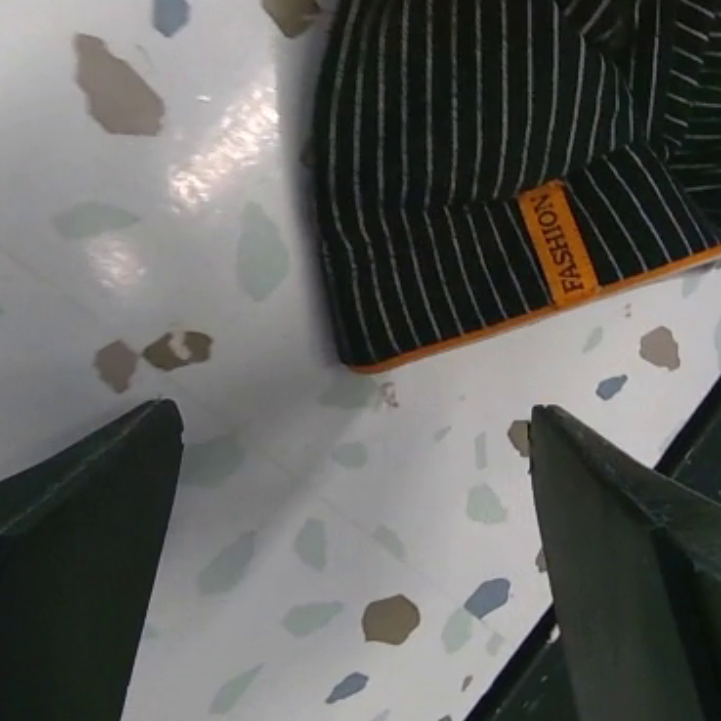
**Question:** If this photo were cropped to just its right half, would most of the underwear at 567,12 survive the crop?
**Answer:** Yes.

**Question:** One statement says the small orange tag at 553,233 is right of the image centre; another says it is left. Which should be rejected, the first or the second?
**Answer:** The second.

**Question:** Turn this picture through a full turn: is the small orange tag at 553,233 then on the left or right of it?
**Answer:** Right.

